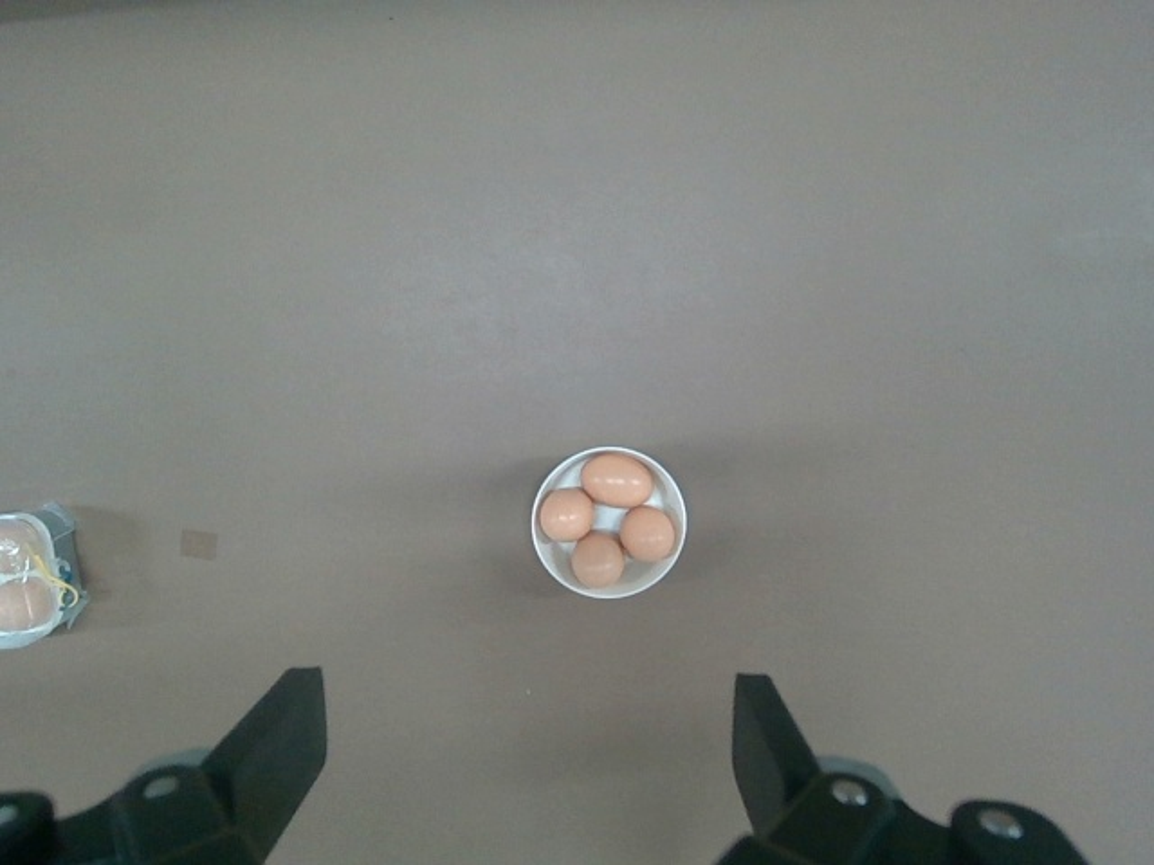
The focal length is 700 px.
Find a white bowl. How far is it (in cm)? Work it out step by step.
Position in the image: (639, 575)
Edges: (531, 522), (686, 522)
Span in the image = 686 - 531 = 155 px
Real span ≈ 12.1 cm
Distance from the camera = focal length · real span / span in the image = 700 · 12.1 / 155 = 54.6 cm
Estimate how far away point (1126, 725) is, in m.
0.616
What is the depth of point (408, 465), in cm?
57.7
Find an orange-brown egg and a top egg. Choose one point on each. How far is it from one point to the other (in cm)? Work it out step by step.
Orange-brown egg: pixel (599, 559), depth ≈ 53.7 cm
Top egg: pixel (615, 478), depth ≈ 53.8 cm
Offset across the image ≈ 6.4 cm
Depth offset = 53.8 - 53.7 = 0.1 cm
Total distance = √(offset across the image² + depth offset²) = √(6.4² + 0.1²) = 6.4 cm
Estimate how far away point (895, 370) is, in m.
0.577
